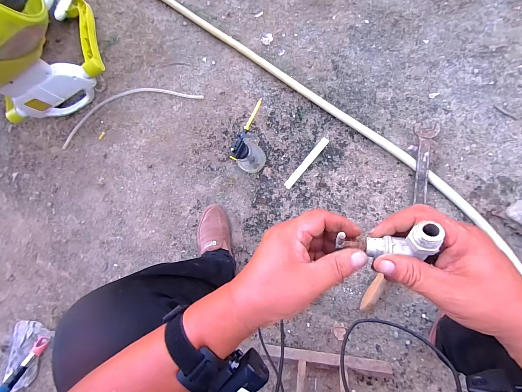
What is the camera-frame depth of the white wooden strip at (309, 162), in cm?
74.2
